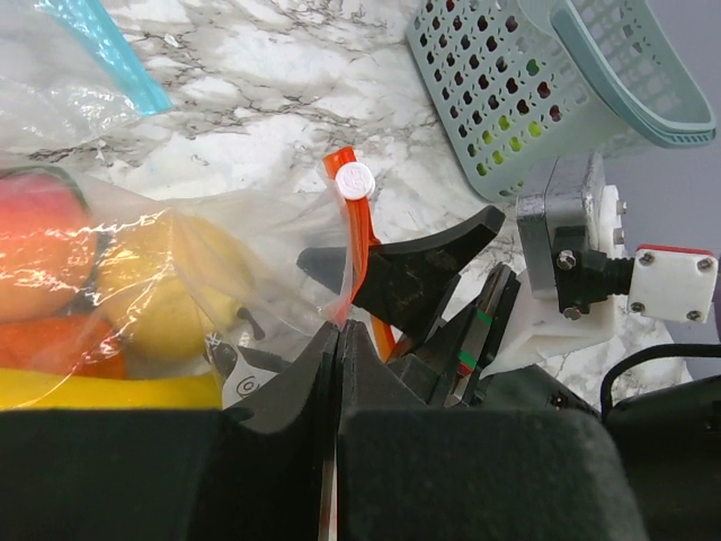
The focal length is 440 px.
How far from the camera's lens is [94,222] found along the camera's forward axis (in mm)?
246

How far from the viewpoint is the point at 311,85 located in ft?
1.294

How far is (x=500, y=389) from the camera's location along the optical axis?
0.609 feet

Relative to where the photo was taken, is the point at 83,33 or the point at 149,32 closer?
the point at 83,33

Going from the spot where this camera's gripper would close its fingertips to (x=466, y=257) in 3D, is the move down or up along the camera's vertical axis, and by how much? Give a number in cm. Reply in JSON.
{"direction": "up", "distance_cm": 2.8}

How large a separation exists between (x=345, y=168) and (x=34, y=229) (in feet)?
0.569

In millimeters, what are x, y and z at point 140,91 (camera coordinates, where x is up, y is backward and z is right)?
(129, -305, -157)

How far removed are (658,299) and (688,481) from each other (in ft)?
0.211

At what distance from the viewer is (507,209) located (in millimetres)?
488

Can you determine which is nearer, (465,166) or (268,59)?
(268,59)

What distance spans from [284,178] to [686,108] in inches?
15.57

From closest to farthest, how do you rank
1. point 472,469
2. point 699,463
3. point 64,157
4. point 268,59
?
point 472,469
point 699,463
point 64,157
point 268,59

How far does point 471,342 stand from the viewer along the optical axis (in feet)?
0.530

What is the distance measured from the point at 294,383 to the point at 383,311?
0.177 metres

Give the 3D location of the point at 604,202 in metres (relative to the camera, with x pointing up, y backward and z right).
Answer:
(0.022, -0.131, 0.072)

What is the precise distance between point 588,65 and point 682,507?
29.4 cm

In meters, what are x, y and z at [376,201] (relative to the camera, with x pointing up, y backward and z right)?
(0.066, -0.390, 0.011)

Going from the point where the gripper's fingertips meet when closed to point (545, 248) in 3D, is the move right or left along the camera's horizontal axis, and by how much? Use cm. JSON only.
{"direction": "right", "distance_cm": 6.2}

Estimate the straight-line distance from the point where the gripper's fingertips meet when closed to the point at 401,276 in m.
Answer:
0.102

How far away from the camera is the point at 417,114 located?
18.13 inches

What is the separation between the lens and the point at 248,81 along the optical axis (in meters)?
0.359

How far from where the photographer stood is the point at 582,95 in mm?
335

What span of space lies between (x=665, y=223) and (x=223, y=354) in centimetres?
61.5

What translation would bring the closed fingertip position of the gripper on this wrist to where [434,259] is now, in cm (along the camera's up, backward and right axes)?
(2.7, -8.2, 4.3)

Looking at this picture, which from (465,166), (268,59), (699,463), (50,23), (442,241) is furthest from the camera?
(465,166)

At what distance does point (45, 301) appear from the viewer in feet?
0.731
